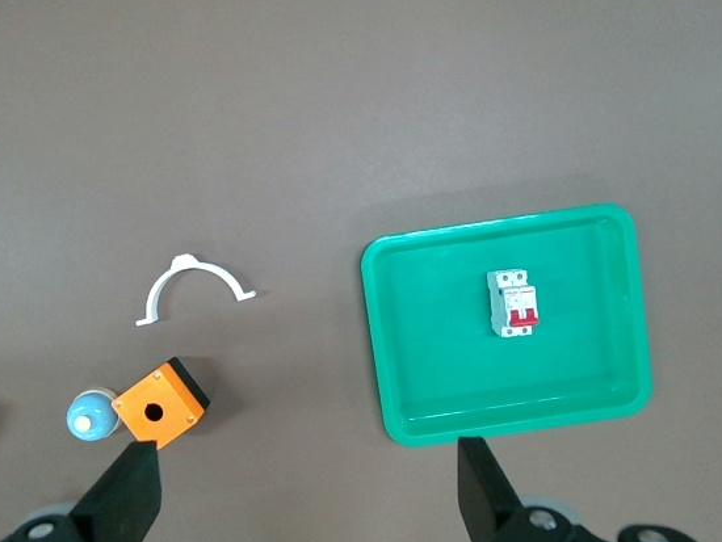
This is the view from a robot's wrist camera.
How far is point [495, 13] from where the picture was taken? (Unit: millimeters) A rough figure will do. 617 millimetres
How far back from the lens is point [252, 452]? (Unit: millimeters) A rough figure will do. 654 millimetres
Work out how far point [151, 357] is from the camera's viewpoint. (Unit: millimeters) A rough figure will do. 639 millimetres
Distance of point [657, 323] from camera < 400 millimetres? no
